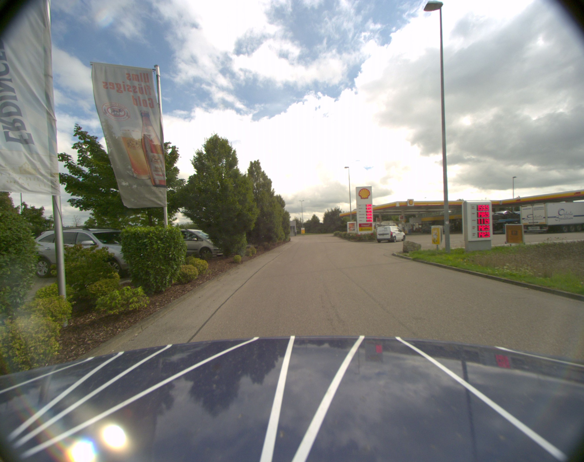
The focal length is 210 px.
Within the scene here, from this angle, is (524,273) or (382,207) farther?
(382,207)

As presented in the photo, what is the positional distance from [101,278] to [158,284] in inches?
47.5

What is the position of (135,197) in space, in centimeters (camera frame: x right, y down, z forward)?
(-456, -103, 594)

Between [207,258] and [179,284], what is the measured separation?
482cm

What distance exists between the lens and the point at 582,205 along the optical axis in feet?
90.8

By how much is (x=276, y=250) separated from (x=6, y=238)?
1481cm

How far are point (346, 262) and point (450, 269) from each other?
3.96m

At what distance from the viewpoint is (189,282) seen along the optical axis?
219 inches

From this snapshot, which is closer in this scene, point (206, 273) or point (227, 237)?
point (206, 273)

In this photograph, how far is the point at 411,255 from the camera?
11.0 metres

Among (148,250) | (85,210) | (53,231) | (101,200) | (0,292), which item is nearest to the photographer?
(0,292)

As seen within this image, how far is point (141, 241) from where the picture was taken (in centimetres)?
420

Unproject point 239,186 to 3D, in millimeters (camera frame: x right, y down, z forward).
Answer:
(-2500, -2179, 9520)

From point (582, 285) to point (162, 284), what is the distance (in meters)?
9.92

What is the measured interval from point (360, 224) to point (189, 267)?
23.7 m

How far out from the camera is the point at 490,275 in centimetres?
621

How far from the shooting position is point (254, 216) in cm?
966

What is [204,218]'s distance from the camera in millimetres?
8853

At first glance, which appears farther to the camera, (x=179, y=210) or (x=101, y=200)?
(x=179, y=210)

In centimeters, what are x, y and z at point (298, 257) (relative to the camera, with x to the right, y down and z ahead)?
(35, 145, 1258)

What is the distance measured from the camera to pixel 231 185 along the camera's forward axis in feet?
29.2

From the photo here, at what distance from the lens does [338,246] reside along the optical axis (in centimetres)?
1901

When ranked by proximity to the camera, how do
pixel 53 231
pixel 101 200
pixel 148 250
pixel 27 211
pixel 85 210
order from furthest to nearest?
pixel 27 211 > pixel 85 210 > pixel 101 200 > pixel 148 250 > pixel 53 231
